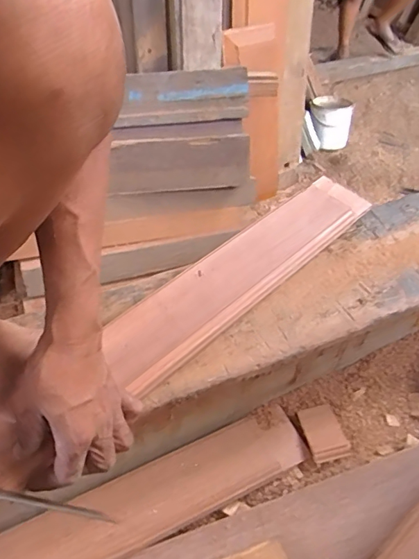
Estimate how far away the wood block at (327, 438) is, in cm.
66.2
